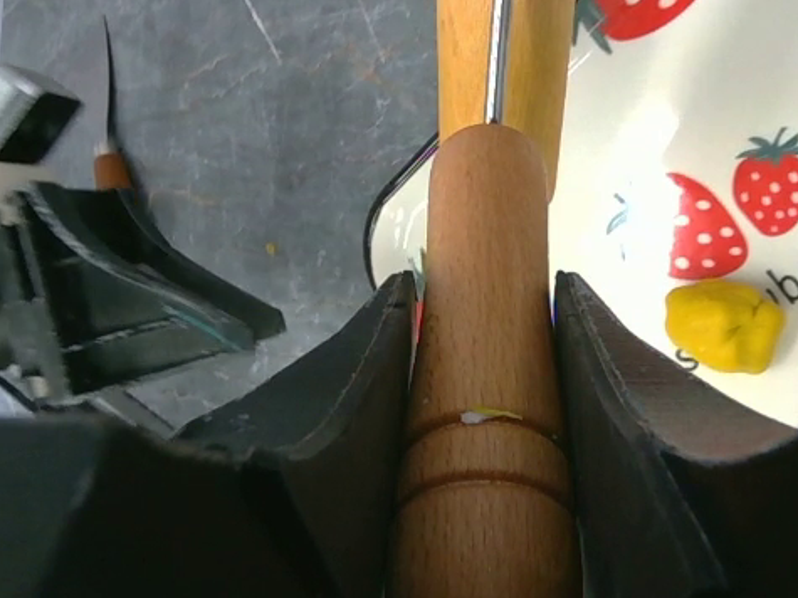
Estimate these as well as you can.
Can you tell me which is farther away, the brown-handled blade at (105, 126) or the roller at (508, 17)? The brown-handled blade.
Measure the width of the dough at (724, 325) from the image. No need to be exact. 5 centimeters.
